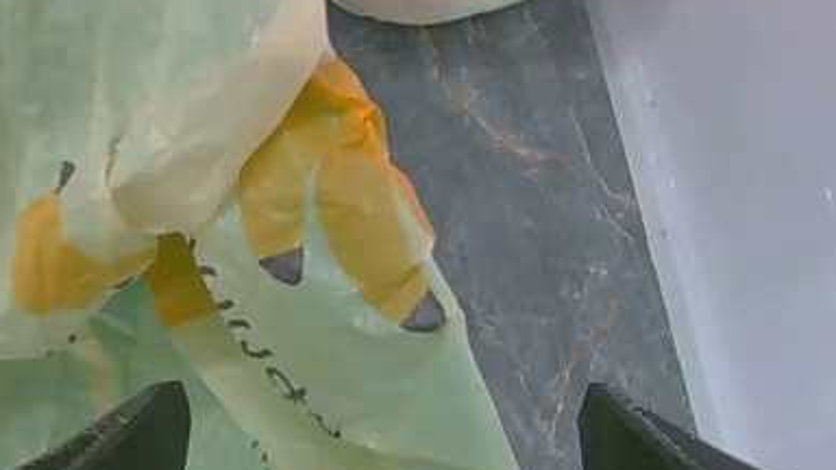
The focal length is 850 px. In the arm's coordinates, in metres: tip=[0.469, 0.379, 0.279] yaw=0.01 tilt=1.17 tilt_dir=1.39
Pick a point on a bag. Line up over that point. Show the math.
Bag: at (46, 155)
Spot straight below the gripper: (382, 412)
Gap right in the image ≈ -0.059 m
Gap up in the image ≈ 0.040 m
Image right, in the arm's axes = (cos(yaw), sin(yaw)) = (cos(0.01), sin(0.01)) = (1.000, 0.010)
Image up, in the arm's axes = (-sin(yaw), cos(yaw)) = (-0.010, 1.000)
Move = gap right × image right + gap up × image up = -0.059 × (1.000, 0.010) + 0.040 × (-0.010, 1.000) = (-0.059, 0.039) m
New position = tip + move = (0.469, 0.379) + (-0.059, 0.039) = (0.410, 0.418) m
Distance to move = √((-0.059)² + 0.039²) = 0.071 m
Already lined up (within 0.02 m)? 0.071 ≥ 0.02, so no
